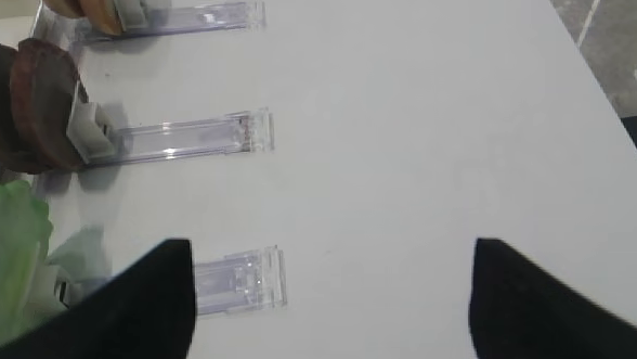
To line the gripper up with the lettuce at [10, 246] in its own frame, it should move 174 mm to the left and 80 mm down.
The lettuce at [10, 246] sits 242 mm from the gripper's fingertips.
